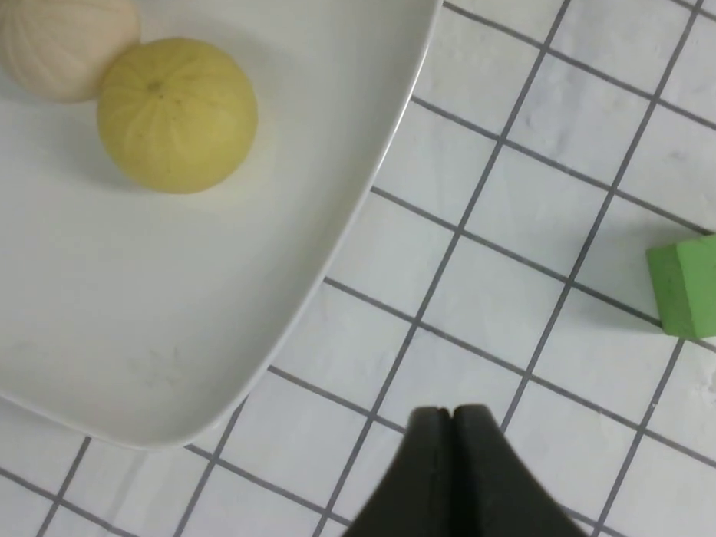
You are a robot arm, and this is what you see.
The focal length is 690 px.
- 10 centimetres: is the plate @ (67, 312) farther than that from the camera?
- Yes.
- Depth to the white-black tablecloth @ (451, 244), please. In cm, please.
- 26.0 centimetres from the camera.
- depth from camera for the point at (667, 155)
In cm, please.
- The camera is 25.6 centimetres from the point at (667, 155).
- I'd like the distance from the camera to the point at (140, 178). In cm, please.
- The point at (140, 178) sits about 24.8 centimetres away.
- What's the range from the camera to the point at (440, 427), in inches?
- It's roughly 4.2 inches from the lens.
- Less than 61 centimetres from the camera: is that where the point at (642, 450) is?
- Yes.
